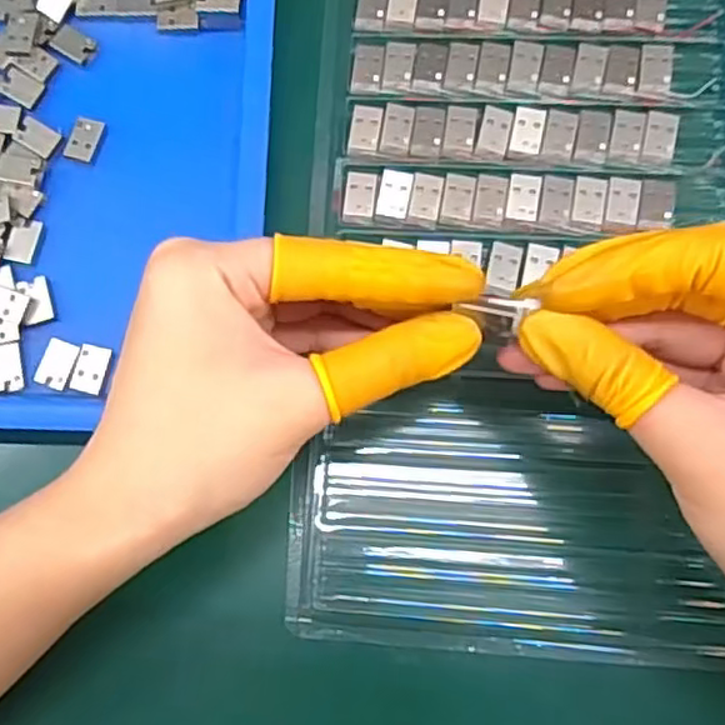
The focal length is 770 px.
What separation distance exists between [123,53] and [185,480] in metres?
0.20

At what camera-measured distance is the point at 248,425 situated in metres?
0.20

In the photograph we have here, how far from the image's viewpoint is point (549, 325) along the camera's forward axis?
0.22 m

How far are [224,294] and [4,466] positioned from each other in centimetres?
14.1

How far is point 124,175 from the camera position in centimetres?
30.4

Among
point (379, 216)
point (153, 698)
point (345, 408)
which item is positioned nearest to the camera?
point (345, 408)

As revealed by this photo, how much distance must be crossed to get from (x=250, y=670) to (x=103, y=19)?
0.869 ft

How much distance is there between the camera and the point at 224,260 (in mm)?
203

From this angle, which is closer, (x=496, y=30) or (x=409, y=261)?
(x=409, y=261)

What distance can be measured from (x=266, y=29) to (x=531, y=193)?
4.65 inches

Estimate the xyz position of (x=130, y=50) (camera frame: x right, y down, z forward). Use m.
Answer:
(-0.097, -0.129, 0.313)

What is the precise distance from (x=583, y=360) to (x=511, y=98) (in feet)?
0.46

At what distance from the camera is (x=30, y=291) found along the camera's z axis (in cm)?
28.8

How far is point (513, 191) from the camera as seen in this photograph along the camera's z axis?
30.0 cm

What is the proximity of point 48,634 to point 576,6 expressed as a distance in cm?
30.3

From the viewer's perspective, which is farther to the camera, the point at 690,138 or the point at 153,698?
the point at 690,138

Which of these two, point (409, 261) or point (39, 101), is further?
point (39, 101)

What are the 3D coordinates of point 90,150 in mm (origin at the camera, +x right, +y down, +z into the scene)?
(-110, -85, 301)

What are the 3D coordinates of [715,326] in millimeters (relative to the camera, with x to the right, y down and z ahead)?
(98, -10, 226)

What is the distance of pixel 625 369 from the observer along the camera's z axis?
0.697 ft

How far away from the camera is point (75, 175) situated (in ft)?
0.99

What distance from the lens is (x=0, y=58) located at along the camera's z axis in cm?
30.8

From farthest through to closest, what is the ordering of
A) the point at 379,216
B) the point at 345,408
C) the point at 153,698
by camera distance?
the point at 379,216 > the point at 153,698 > the point at 345,408
